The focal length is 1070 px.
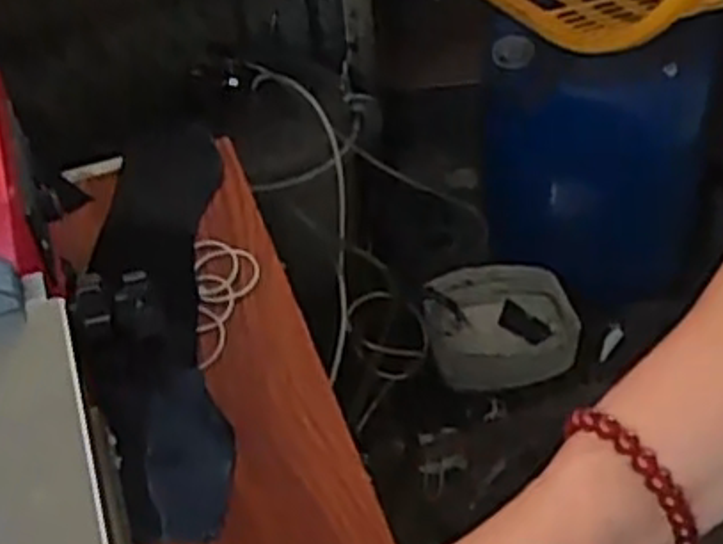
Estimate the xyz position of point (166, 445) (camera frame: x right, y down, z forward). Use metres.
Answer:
(-0.115, 0.102, 0.631)

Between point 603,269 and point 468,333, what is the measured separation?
0.235 m

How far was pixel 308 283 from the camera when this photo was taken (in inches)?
53.01

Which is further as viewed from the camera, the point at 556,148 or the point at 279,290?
the point at 556,148

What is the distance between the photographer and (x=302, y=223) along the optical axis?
133.4 centimetres

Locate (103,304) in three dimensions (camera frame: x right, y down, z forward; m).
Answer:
(-0.118, 0.015, 0.491)

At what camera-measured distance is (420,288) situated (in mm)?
1481

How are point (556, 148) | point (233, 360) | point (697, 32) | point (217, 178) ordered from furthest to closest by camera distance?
point (556, 148), point (697, 32), point (217, 178), point (233, 360)

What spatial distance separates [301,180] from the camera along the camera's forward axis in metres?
1.323

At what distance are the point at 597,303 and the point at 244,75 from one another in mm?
639

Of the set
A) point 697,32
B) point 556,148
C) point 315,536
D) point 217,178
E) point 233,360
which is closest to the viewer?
point 315,536

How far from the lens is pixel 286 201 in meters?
1.327

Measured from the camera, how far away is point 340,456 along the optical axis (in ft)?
2.085

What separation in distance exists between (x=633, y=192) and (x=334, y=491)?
958 mm

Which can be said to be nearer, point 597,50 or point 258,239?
point 258,239

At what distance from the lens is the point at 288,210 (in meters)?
1.326

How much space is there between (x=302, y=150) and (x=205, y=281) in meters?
0.622

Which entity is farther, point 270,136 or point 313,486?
point 270,136

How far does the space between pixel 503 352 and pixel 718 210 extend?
370 mm

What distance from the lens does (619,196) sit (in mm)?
1466

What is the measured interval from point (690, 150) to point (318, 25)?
22.24 inches

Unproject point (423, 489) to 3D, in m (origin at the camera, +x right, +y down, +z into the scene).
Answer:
(0.079, 0.278, 1.375)

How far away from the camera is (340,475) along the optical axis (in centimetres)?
62.9
